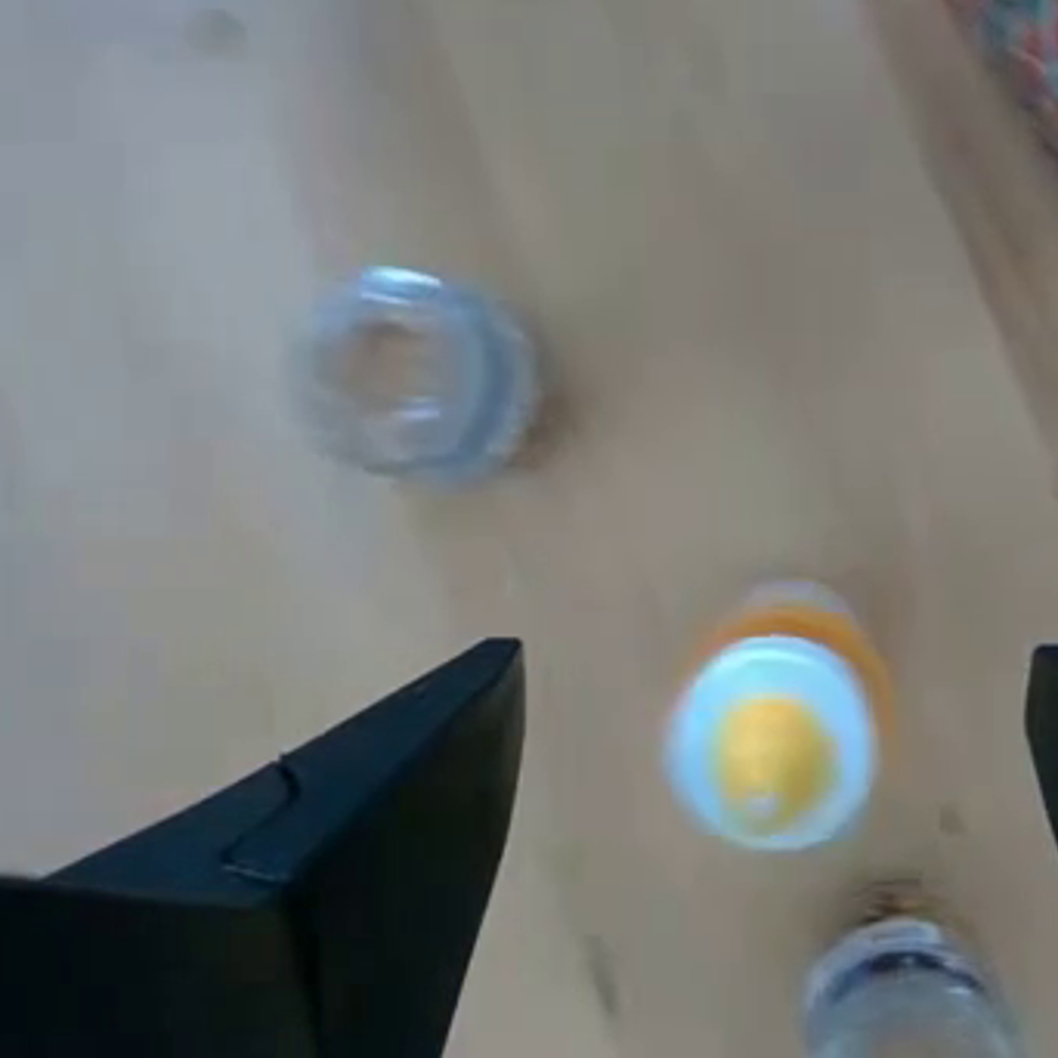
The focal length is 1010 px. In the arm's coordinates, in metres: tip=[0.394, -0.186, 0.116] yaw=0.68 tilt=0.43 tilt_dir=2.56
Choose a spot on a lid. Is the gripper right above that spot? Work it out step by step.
Lid: at (771, 737)
Where the gripper would land: (782, 666)
Gap right in the picture ≈ -0.002 m
Gap up in the picture ≈ -0.009 m
Picture right, in the arm's axes = (cos(yaw), sin(yaw)) = (cos(0.68), sin(0.68)) = (0.778, 0.629)
Picture up, in the arm's axes = (-sin(yaw), cos(yaw)) = (-0.629, 0.778)
Move = gap right · picture right + gap up · picture up = -0.002 · (0.778, 0.629) + (-0.009) · (-0.629, 0.778) = (0.004, -0.008) m
Goal = tip + move = (0.394, -0.186) + (0.004, -0.008) = (0.398, -0.194) m
Distance to move = √(0.004² + (-0.008)²) = 0.009 m
Lined up (within 0.02 m)? 0.009 < 0.02, so yes
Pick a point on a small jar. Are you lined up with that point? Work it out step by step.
Small jar: at (412, 360)
Where the gripper would land: (782, 666)
Gap right in the picture ≈ -0.069 m
Gap up in the picture ≈ 0.050 m
Picture right, in the arm's axes = (cos(yaw), sin(yaw)) = (cos(0.68), sin(0.68)) = (0.778, 0.629)
Picture up, in the arm's axes = (-sin(yaw), cos(yaw)) = (-0.629, 0.778)
Move = gap right · picture right + gap up · picture up = -0.069 · (0.778, 0.629) + 0.050 · (-0.629, 0.778) = (-0.085, -0.005) m
Goal = tip + move = (0.394, -0.186) + (-0.085, -0.005) = (0.309, -0.191) m
Distance to move = √((-0.085)² + (-0.005)²) = 0.085 m
Lined up (within 0.02 m)? 0.085 ≥ 0.02, so no
